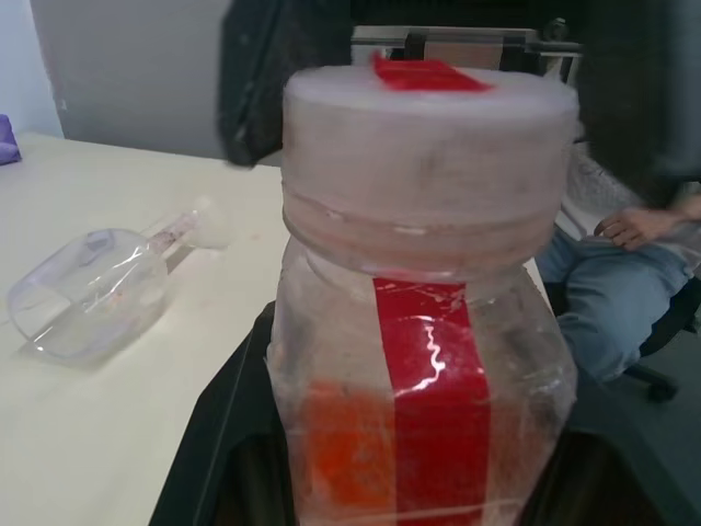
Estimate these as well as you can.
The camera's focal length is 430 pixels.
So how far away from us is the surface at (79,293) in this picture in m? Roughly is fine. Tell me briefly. 0.26 meters.
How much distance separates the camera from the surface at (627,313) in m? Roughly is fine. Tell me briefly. Looks like 0.83 meters.
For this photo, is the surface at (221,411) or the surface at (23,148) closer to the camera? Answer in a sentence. The surface at (221,411) is closest.
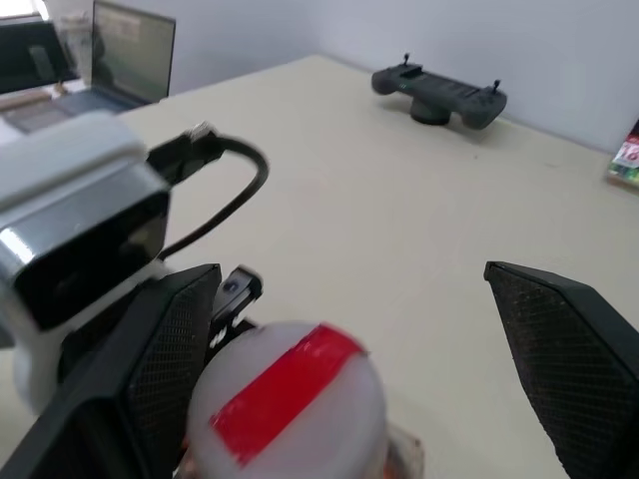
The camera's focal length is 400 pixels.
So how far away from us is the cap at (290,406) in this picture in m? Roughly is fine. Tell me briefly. 0.08 meters.
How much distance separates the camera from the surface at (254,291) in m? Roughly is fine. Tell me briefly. Looks like 0.15 meters.
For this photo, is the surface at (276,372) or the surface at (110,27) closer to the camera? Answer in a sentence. The surface at (276,372) is closest.
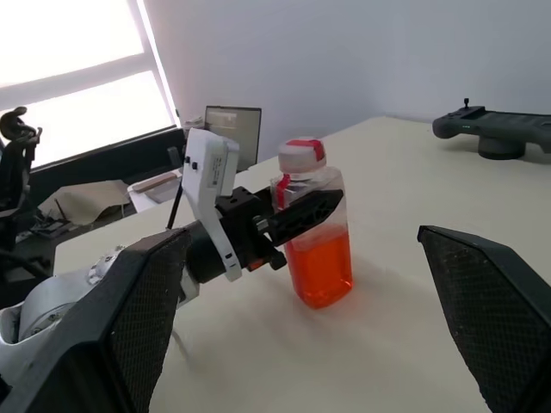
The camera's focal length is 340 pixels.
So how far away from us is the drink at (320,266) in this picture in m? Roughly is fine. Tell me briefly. 0.31 meters.
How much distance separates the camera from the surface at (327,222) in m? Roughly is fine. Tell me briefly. Looks like 0.29 meters.
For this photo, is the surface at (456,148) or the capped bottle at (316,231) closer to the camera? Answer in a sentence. The capped bottle at (316,231) is closest.
